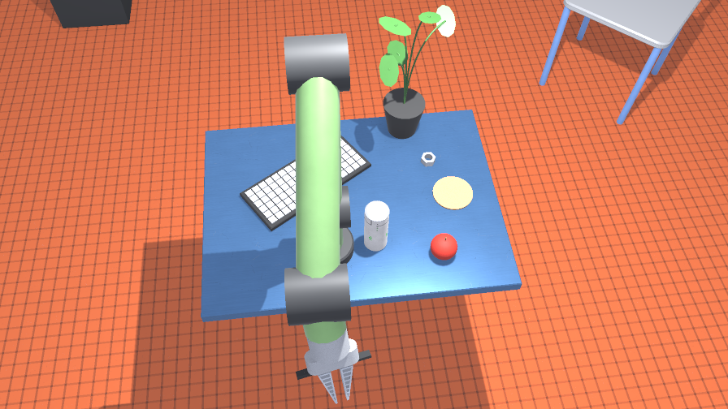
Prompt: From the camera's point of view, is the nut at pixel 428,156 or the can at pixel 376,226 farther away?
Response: the nut

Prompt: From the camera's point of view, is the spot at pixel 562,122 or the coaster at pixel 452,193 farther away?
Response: the spot at pixel 562,122

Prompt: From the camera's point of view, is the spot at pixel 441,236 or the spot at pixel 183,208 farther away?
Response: the spot at pixel 183,208

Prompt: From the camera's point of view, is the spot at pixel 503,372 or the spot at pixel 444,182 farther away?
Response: the spot at pixel 503,372

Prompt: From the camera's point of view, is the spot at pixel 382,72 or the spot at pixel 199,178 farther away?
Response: the spot at pixel 199,178

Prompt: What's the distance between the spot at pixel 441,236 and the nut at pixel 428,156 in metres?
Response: about 0.27 m

